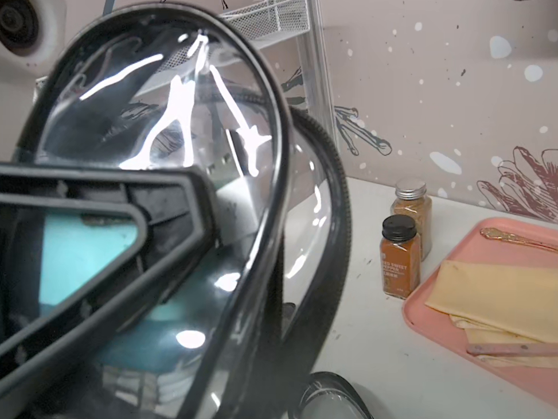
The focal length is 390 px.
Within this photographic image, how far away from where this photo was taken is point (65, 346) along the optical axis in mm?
80

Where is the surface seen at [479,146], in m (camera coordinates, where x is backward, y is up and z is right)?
(-0.685, 0.102, 0.351)

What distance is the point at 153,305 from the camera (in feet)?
0.282

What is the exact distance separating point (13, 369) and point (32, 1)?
115 mm

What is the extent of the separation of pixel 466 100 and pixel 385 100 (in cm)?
15.6

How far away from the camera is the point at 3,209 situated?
0.311 feet

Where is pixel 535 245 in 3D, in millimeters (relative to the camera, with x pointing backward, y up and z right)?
(-567, -51, 375)

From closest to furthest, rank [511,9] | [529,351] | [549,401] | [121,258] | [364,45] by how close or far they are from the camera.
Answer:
1. [121,258]
2. [549,401]
3. [529,351]
4. [511,9]
5. [364,45]

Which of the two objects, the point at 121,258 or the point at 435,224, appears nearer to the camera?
the point at 121,258

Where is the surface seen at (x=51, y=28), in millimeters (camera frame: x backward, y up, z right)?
(-142, 61, -83)

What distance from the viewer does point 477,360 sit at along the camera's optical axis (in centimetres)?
43.4

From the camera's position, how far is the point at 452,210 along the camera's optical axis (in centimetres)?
69.3

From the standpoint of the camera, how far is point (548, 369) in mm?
410

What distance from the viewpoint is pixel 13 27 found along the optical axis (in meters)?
0.129

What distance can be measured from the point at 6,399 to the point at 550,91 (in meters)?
0.709

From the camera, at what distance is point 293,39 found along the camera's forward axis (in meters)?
0.805

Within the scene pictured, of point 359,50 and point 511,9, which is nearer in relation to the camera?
point 511,9

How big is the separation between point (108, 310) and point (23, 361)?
0.023 metres

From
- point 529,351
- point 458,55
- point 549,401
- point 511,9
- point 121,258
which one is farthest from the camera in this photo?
point 458,55

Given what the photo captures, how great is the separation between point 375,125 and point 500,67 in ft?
0.827

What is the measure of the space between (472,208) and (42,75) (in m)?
0.692

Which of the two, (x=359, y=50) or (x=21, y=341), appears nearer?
(x=21, y=341)

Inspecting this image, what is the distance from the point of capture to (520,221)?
1.993ft
